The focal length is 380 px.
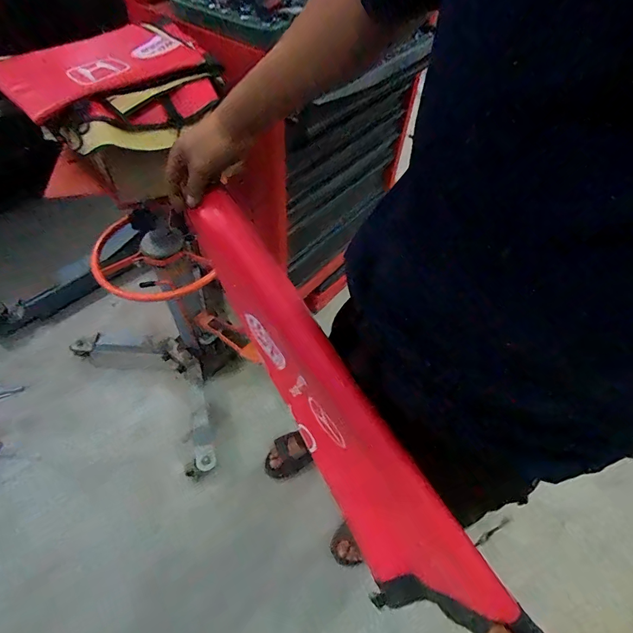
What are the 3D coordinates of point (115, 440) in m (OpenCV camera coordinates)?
(-0.705, 0.434, 1.299)

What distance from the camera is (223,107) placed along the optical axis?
44.6 centimetres

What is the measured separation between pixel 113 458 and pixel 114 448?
33 mm

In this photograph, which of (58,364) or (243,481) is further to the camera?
(58,364)

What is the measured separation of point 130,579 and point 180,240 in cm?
98.6

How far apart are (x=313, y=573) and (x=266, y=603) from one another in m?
0.159

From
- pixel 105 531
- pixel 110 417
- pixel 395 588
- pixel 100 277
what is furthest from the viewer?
pixel 110 417

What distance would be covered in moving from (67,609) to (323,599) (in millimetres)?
709

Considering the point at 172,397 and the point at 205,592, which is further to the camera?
the point at 172,397

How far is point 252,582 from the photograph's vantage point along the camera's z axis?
114.8cm

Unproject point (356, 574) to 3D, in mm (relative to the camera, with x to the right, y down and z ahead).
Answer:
(118, 774, 1151)

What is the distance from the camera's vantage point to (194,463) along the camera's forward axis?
1.149 metres

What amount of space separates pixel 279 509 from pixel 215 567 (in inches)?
9.65

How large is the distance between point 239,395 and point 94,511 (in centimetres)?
56.3

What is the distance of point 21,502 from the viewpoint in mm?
1153

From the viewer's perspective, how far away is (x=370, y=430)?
502mm

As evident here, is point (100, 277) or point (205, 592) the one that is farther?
point (205, 592)

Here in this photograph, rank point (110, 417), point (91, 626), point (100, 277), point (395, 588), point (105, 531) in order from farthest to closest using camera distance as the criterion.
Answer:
point (110, 417), point (105, 531), point (91, 626), point (100, 277), point (395, 588)

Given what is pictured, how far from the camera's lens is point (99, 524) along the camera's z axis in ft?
3.775

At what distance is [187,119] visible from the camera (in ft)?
2.152

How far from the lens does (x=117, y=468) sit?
1.250 meters

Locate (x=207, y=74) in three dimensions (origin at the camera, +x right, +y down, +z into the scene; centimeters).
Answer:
(-20.3, -44.8, 68.0)

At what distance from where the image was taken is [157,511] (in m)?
1.160
